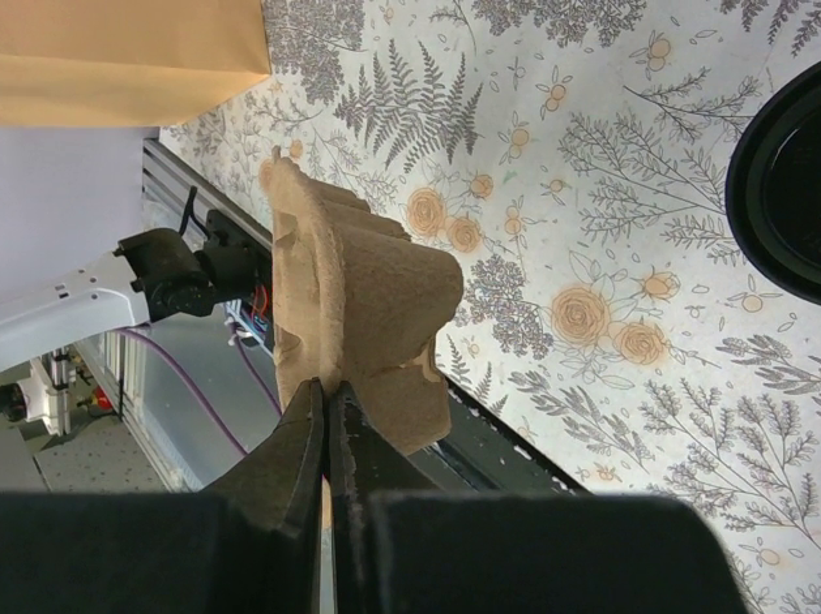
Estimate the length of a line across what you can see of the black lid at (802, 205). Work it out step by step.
Actual span ≈ 7.5 cm
Edge pixels: (802, 74), (802, 296)
Span in the image = 296 - 74 = 222 px
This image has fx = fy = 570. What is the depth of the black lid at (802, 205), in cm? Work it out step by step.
Distance = focal length * actual span / span in the image = 570 * 7.5 / 222 = 19.3 cm
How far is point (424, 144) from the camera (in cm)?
44.6
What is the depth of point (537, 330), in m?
0.405
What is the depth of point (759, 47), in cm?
28.1
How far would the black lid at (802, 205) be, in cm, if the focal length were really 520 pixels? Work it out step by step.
Distance = focal length * actual span / span in the image = 520 * 7.5 / 222 = 17.6 cm
